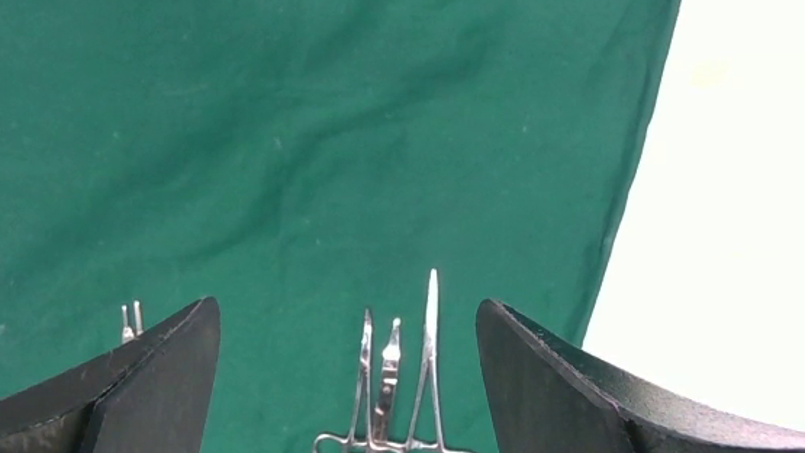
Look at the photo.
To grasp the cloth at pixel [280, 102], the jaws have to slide left.
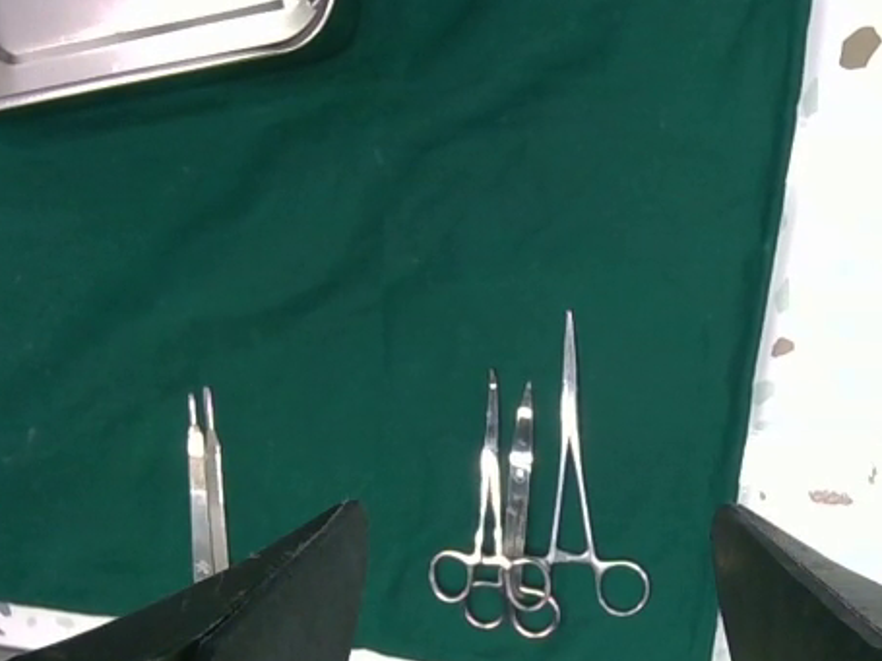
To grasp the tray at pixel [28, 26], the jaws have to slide left.
